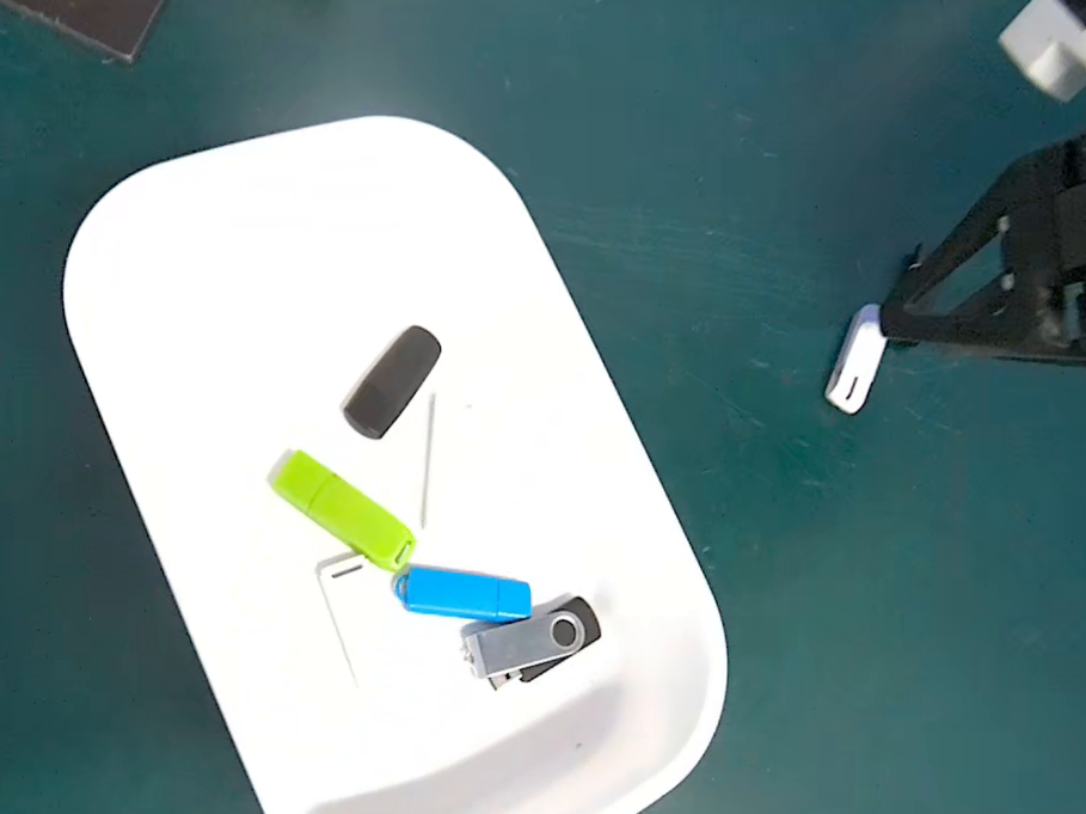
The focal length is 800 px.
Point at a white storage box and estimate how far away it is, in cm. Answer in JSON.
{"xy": [294, 248], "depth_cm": 31.8}
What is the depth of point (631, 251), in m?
0.375
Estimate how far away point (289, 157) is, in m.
0.273
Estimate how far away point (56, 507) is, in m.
0.283
